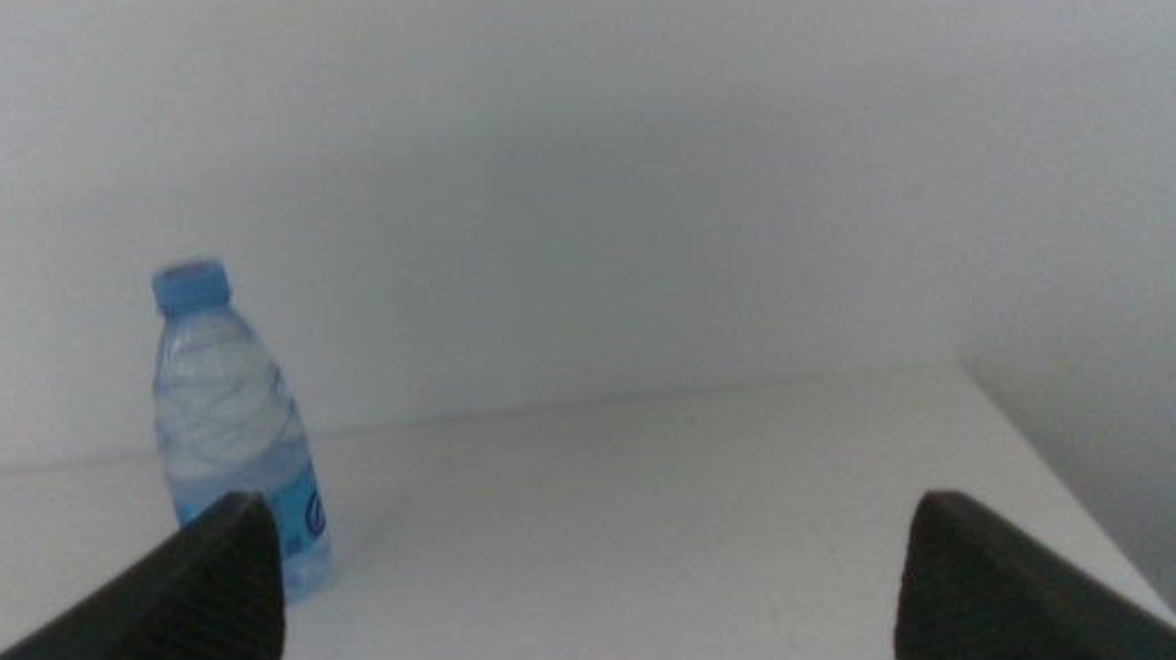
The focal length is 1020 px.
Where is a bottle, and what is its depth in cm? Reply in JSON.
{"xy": [234, 432], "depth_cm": 46.4}
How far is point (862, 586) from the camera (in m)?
0.440
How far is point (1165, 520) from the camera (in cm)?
67.4
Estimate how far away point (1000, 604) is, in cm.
9.5
